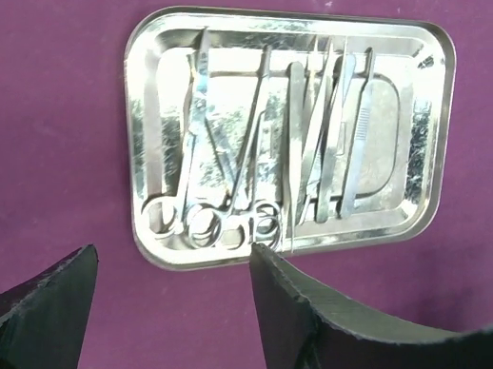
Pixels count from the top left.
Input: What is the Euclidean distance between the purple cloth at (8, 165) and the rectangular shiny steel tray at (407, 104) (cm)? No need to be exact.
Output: 29
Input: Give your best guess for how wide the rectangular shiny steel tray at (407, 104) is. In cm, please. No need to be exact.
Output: 17
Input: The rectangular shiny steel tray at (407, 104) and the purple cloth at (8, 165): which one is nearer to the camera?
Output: purple cloth
